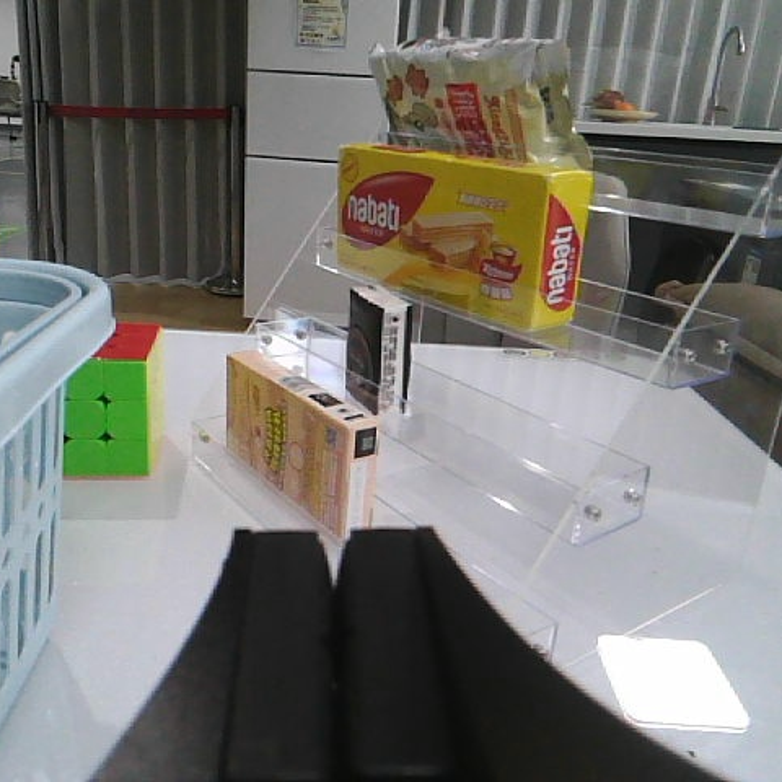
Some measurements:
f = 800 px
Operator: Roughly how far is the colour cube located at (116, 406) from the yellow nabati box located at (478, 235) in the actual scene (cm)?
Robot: Roughly 27.1 cm in a straight line.
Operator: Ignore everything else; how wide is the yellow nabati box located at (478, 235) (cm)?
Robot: My estimate is 9.1 cm.
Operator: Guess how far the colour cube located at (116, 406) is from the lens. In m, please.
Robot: Around 0.561 m.
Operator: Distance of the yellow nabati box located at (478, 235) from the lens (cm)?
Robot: Around 48.3 cm.
